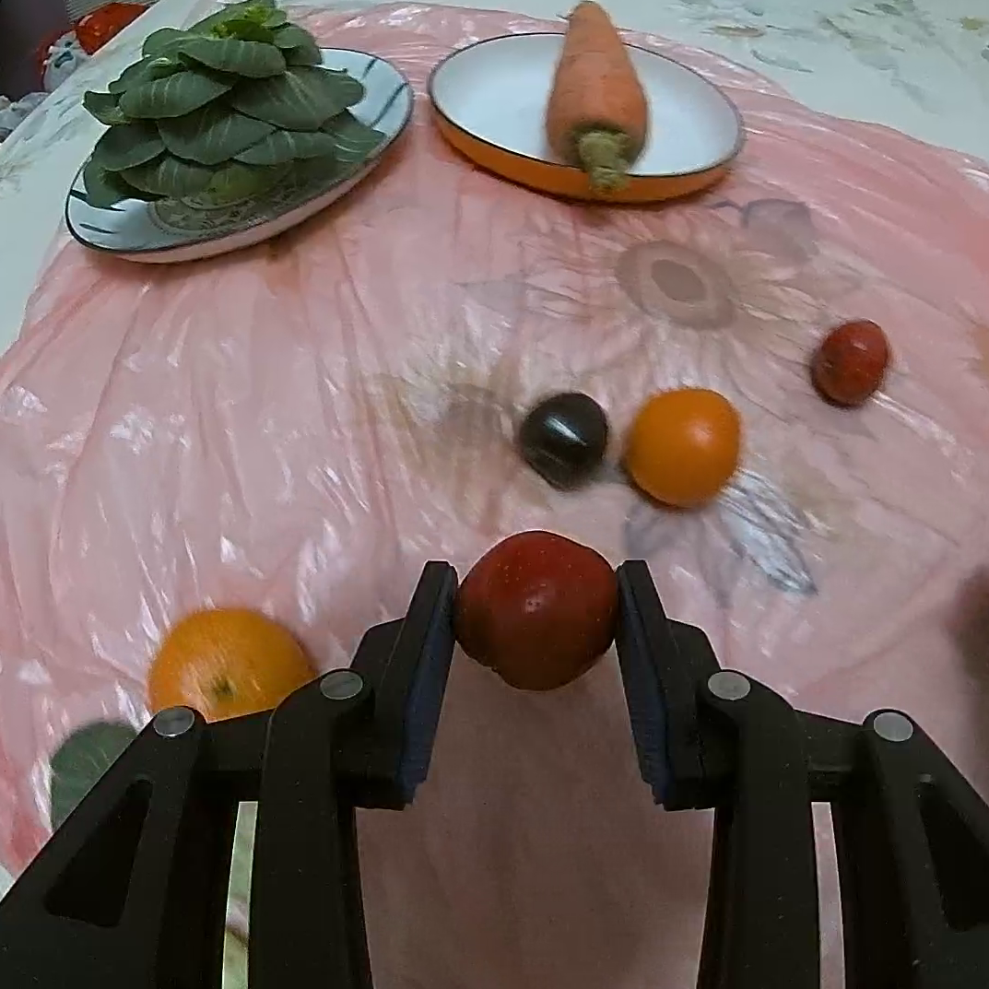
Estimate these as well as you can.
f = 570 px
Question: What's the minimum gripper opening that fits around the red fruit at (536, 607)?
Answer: 1.2in

